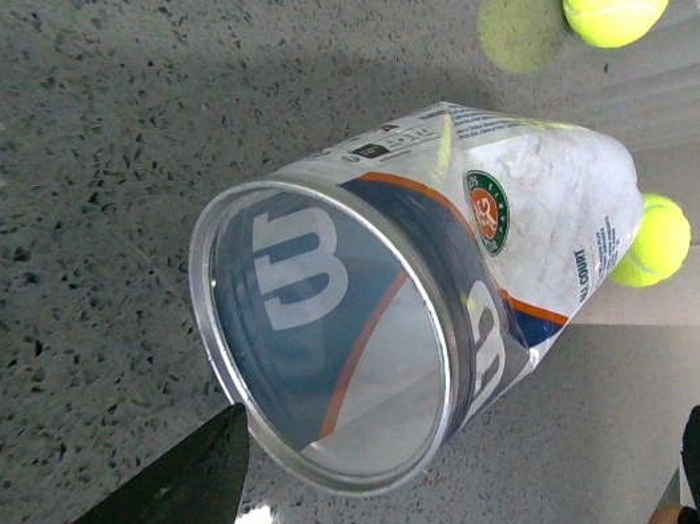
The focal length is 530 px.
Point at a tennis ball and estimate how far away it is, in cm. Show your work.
Location: (608, 16)
Edges: (567, 18), (658, 18)
Size in the image = 658 - 567 = 91 px
Real size ≈ 5.5 cm
Depth = focal length * real size / size in the image = 530 * 5.5 / 91 = 32.0 cm
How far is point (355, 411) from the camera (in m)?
0.146
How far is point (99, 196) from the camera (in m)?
0.119
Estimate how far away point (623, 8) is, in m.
0.322
